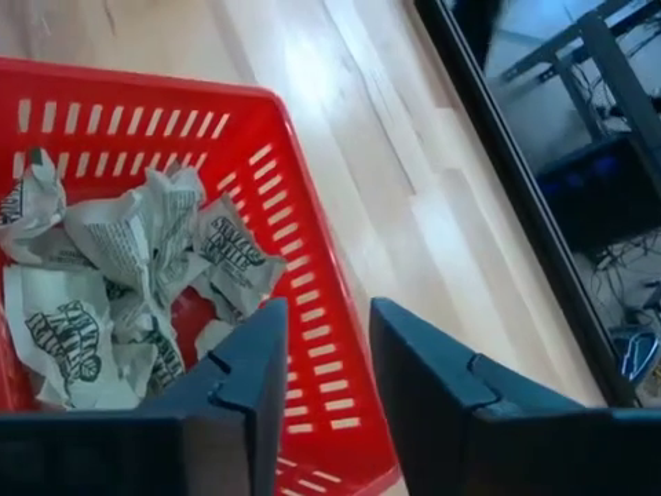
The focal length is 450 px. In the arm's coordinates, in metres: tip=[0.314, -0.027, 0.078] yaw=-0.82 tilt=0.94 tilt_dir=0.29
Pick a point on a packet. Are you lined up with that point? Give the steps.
Packet: at (33, 204)
Where the gripper would land, going straight down: (202, 377)
Error right in the picture ≈ -0.073 m
Error up in the picture ≈ 0.042 m
Picture right, in the arm's axes = (cos(yaw), sin(yaw)) = (cos(-0.82), sin(-0.82)) = (0.682, -0.731)
Picture up, in the arm's axes = (-sin(yaw), cos(yaw)) = (0.731, 0.682)
Move = error right × picture right + error up × picture up = -0.073 × (0.682, -0.731) + 0.042 × (0.731, 0.682) = (-0.019, 0.082) m
New position = tip + move = (0.314, -0.027) + (-0.019, 0.082) = (0.295, 0.055) m
Distance to move = √((-0.019)² + 0.082²) = 0.084 m
Lined up (within 0.02 m)? 0.084 ≥ 0.02, so no
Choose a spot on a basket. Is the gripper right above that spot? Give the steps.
Basket: at (120, 123)
Where the gripper would land, going straight down: (202, 377)
Error right in the picture ≈ -0.054 m
Error up in the picture ≈ 0.076 m
Picture right, in the arm's axes = (cos(yaw), sin(yaw)) = (cos(-0.82), sin(-0.82)) = (0.682, -0.731)
Picture up, in the arm's axes = (-sin(yaw), cos(yaw)) = (0.731, 0.682)
Move = error right × picture right + error up × picture up = -0.054 × (0.682, -0.731) + 0.076 × (0.731, 0.682) = (0.019, 0.091) m
New position = tip + move = (0.314, -0.027) + (0.019, 0.091) = (0.333, 0.064) m
Distance to move = √(0.019² + 0.091²) = 0.093 m
Lined up (within 0.02 m)? 0.093 ≥ 0.02, so no
